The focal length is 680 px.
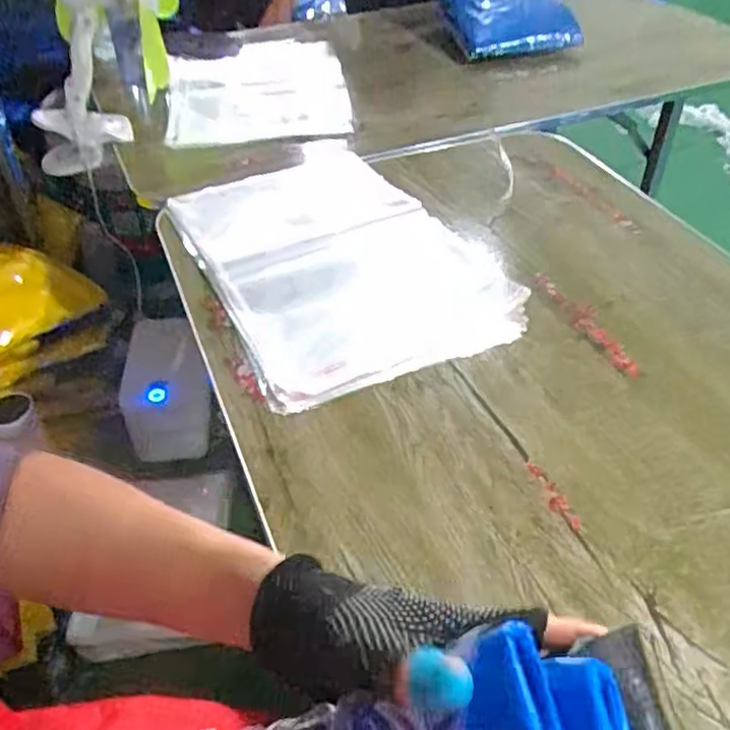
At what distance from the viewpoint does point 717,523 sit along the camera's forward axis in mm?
518

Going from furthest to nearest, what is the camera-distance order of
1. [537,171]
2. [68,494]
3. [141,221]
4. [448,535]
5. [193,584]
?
1. [141,221]
2. [537,171]
3. [448,535]
4. [68,494]
5. [193,584]

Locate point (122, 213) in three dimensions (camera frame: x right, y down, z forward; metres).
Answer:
(-0.397, -0.249, 1.107)

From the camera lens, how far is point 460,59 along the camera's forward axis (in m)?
1.139

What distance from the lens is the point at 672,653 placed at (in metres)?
0.442

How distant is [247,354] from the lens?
63.6 cm

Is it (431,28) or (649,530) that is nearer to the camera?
(649,530)

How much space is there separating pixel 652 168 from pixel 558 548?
3.815ft

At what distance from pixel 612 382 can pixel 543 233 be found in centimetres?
25.5

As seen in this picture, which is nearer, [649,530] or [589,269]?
[649,530]

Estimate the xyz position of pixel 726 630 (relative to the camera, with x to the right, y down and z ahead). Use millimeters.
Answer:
(243, 179, 454)

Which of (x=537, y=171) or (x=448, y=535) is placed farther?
(x=537, y=171)

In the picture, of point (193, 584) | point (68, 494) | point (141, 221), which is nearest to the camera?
point (193, 584)

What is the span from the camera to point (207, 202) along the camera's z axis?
821mm

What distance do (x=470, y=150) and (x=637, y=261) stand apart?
315 millimetres

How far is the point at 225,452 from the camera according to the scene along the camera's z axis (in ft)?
3.779

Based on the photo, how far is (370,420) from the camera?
58.6 centimetres

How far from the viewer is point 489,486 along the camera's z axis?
53.5 cm

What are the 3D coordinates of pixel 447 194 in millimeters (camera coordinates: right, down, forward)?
(112, -230, 913)

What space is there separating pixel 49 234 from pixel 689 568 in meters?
1.104

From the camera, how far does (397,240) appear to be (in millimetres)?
780

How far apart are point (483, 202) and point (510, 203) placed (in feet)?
0.196

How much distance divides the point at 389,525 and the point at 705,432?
289mm
